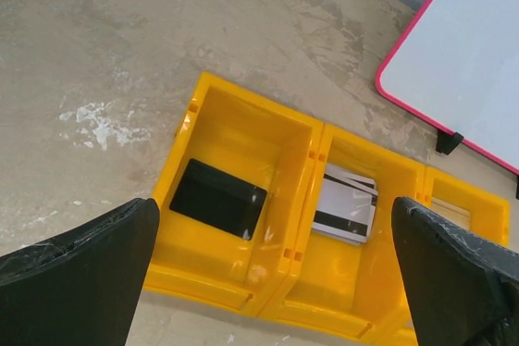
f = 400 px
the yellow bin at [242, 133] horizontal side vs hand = left
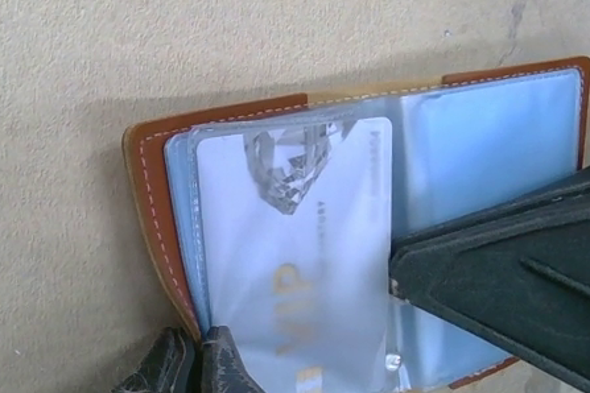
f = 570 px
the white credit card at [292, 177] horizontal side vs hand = right
